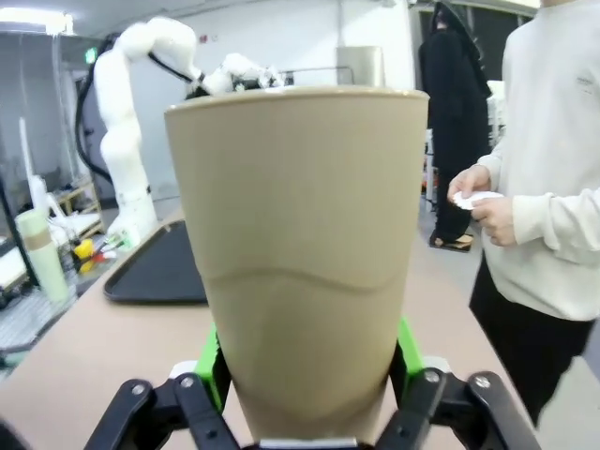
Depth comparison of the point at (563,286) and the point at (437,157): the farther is the point at (437,157).
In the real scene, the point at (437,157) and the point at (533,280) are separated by 1.911 m, point to point.
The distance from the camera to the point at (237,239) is 0.079 m.
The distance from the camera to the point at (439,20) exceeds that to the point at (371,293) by 1.887 m.
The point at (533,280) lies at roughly 0.486 m from the camera.
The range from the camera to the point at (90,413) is 0.265 m.
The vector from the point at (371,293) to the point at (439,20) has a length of 2.634 m.
